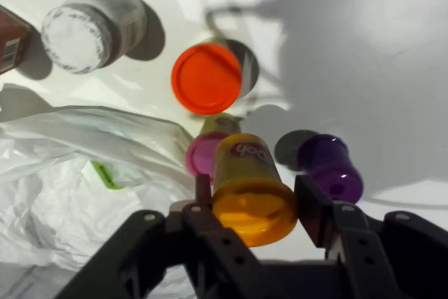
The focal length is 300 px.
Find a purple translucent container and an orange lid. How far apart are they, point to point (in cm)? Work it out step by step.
Purple translucent container: pixel (325, 162), depth ~ 25.3 cm
Orange lid: pixel (207, 69), depth ~ 21.7 cm
Gap in the image plane ~ 12.0 cm
Depth gap = 25.3 - 21.7 = 3.6 cm
Total distance = sqrt(gap in the image plane**2 + depth gap**2) = sqrt(12.0**2 + 3.6**2) = 12.5 cm
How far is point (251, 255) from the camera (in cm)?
9.0
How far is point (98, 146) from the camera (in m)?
0.25
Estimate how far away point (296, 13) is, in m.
0.23
